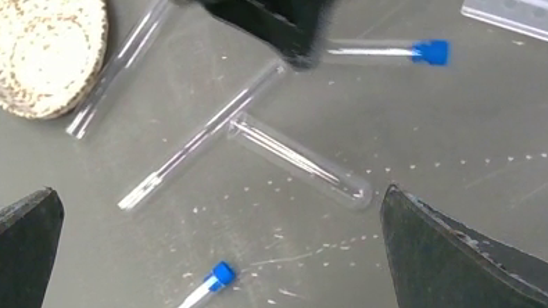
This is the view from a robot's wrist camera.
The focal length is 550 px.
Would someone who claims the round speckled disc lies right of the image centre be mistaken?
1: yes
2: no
1
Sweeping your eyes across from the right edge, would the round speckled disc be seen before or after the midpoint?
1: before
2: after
2
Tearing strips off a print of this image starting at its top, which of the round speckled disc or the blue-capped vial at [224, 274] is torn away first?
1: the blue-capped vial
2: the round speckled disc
2
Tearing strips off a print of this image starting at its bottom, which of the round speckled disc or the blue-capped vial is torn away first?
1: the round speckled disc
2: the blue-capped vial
2
